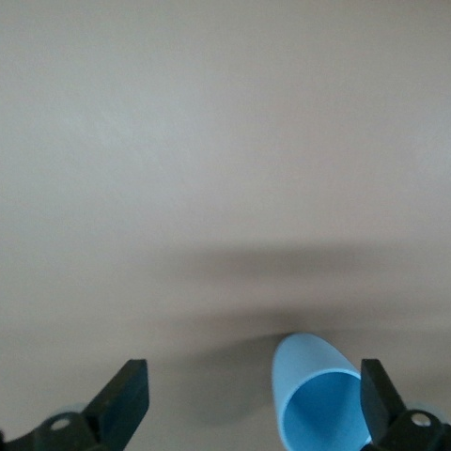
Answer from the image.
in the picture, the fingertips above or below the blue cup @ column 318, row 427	Above
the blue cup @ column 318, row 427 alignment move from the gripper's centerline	Right: 4.3 centimeters / down: 11.1 centimeters
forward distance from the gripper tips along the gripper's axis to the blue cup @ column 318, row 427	12.2 centimeters
